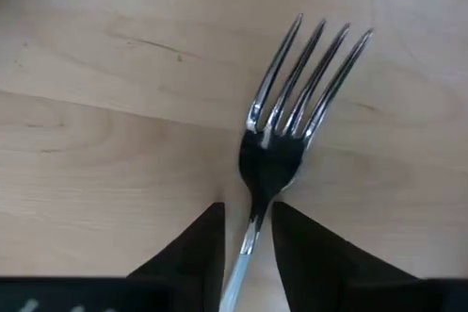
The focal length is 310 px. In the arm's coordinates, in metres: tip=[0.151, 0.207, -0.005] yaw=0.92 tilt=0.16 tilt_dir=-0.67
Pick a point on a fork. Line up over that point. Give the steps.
Fork: at (274, 146)
Going straight down, the gripper lands at: (248, 213)
Error right in the picture ≈ 0.008 m
Error up in the picture ≈ 0.025 m
Picture right, in the arm's axes = (cos(yaw), sin(yaw)) = (cos(0.92), sin(0.92)) = (0.606, 0.796)
Picture up, in the arm's axes = (-sin(yaw), cos(yaw)) = (-0.796, 0.606)
Move = error right · picture right + error up · picture up = 0.008 · (0.606, 0.796) + 0.025 · (-0.796, 0.606) = (-0.015, 0.022) m
Target = tip + move = (0.151, 0.207) + (-0.015, 0.022) = (0.136, 0.229) m
Distance to move = √((-0.015)² + 0.022²) = 0.027 m
Lined up before the move (within 0.02 m)? 0.027 ≥ 0.02, so no
